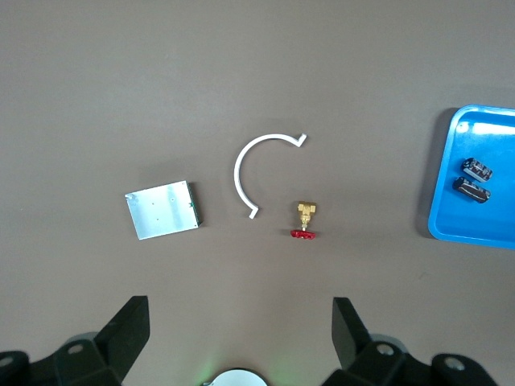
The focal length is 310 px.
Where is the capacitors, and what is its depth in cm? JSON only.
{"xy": [478, 169], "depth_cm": 59.1}
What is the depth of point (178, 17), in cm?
59.7
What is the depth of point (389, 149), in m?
0.62
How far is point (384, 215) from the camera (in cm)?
64.5
